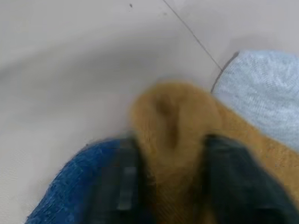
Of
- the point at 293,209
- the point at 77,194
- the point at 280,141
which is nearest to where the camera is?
the point at 293,209

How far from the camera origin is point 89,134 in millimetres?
112

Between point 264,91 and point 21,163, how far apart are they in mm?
134

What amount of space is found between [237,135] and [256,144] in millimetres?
11

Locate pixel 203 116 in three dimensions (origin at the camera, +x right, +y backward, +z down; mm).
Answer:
(23, -95, 2)

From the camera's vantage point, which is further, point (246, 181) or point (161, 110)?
point (161, 110)

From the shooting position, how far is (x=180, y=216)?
77mm

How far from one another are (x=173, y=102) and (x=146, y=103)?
12 millimetres

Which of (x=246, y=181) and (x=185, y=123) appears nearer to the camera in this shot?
(x=246, y=181)

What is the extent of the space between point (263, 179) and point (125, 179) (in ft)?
0.133

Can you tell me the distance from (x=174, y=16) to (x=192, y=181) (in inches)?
4.49

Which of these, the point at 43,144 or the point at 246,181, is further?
the point at 43,144

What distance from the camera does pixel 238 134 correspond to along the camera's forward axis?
0.348ft

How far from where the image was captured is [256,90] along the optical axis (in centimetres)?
13.2

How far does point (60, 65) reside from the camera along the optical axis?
11.9 cm

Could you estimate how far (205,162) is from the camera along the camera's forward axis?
79mm

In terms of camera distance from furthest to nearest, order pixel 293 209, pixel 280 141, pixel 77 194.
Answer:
pixel 280 141
pixel 77 194
pixel 293 209

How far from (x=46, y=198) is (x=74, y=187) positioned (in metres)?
0.012

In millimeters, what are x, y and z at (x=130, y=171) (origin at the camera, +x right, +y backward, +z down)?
(-6, -68, 18)

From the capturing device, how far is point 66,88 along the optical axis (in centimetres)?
11.6

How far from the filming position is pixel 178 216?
7.8 cm

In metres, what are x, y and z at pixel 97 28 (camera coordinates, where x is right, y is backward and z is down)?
(-0.030, -0.132, -0.048)

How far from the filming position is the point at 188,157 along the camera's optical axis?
8.1 centimetres
